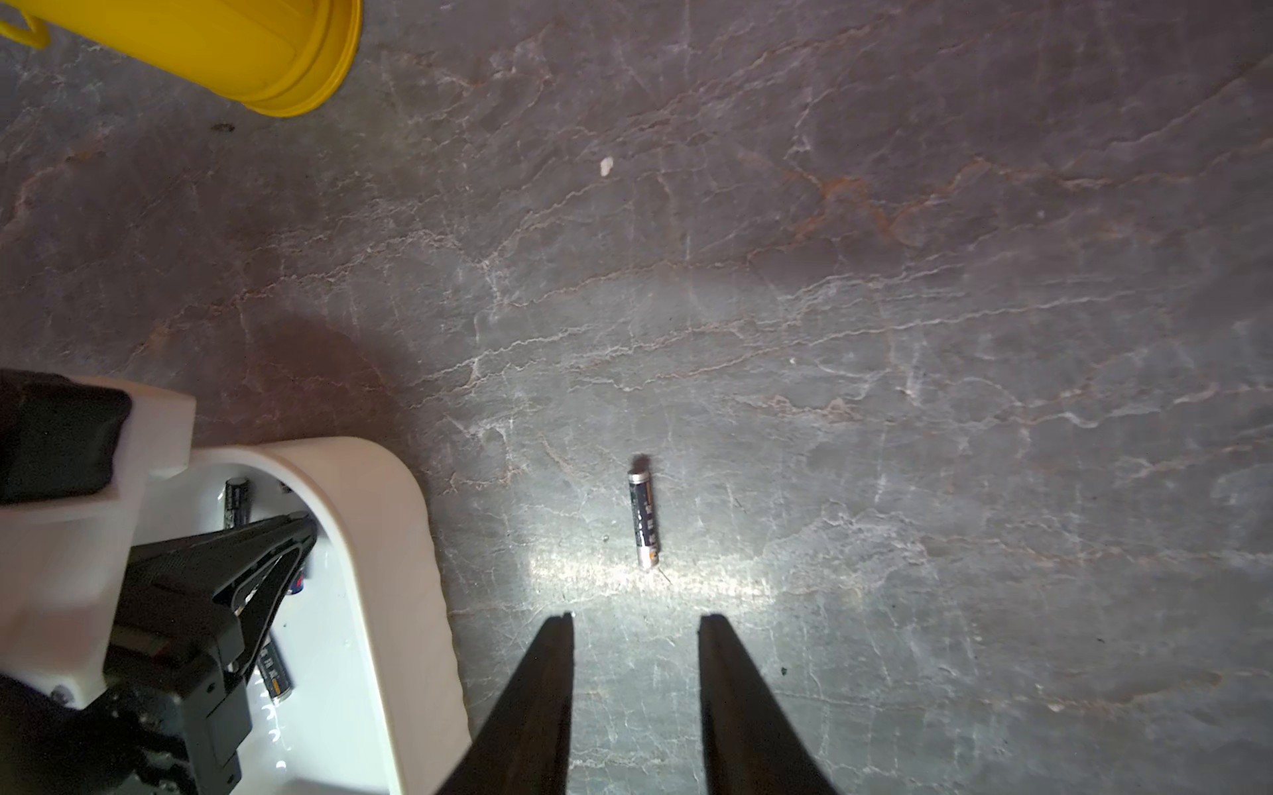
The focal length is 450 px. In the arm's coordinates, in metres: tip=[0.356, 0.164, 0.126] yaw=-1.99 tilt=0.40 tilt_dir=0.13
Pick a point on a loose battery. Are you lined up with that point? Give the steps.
Loose battery: at (642, 521)
Where the gripper would land: (684, 474)
Error right in the image ≈ -0.018 m
Error up in the image ≈ -0.019 m
Image right, in the arm's axes = (cos(yaw), sin(yaw)) = (cos(-1.99), sin(-1.99)) = (-0.407, -0.913)
Image up, in the arm's axes = (-sin(yaw), cos(yaw)) = (0.913, -0.407)
Move = error right · image right + error up · image up = -0.018 · (-0.407, -0.913) + (-0.019) · (0.913, -0.407) = (-0.010, 0.024) m
Target = tip + move = (0.356, 0.164) + (-0.010, 0.024) = (0.346, 0.188) m
Distance to move = √((-0.010)² + 0.024²) = 0.026 m
Lined up (within 0.02 m)? 0.026 ≥ 0.02, so no
